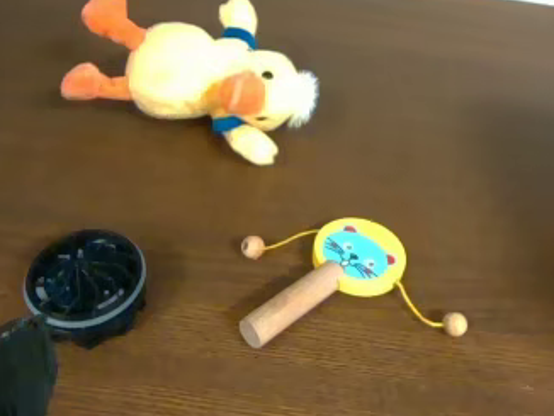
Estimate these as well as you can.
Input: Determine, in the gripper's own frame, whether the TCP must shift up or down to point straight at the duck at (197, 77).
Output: Down.
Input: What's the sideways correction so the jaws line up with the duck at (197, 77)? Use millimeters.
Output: Left by 73 millimeters.
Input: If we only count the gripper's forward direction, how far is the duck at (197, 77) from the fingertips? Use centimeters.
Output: 25 centimeters.
